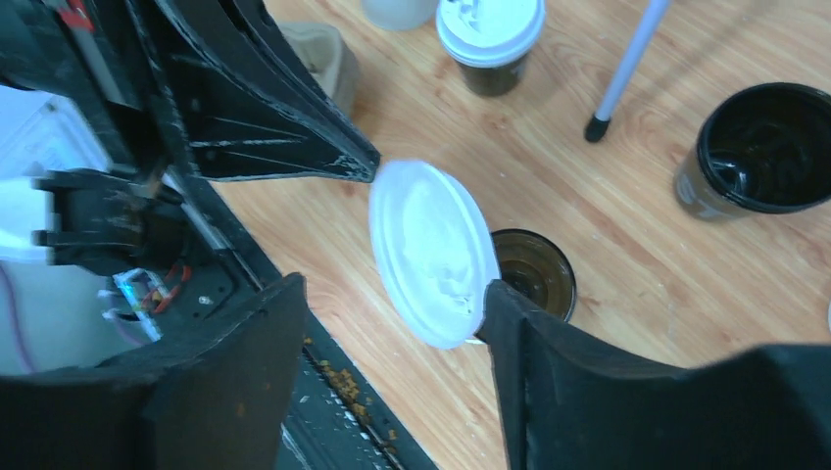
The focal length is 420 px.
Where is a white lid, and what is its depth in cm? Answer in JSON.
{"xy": [428, 227], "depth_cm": 19.7}
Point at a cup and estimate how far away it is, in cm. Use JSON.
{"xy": [754, 170], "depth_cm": 34.2}
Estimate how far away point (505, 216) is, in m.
0.411
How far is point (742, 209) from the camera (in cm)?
28.6
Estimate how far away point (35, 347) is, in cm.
50.6
